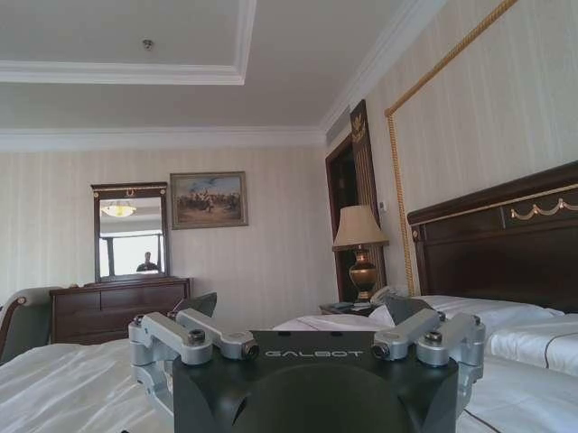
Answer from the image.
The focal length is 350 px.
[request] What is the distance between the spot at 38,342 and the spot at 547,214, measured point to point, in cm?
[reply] 365.9
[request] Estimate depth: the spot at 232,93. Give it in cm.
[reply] 314.9
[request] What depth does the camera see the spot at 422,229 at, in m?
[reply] 2.160
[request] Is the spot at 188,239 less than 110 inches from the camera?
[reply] no
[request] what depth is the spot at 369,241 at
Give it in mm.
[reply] 2503
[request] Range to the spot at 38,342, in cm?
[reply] 297.0
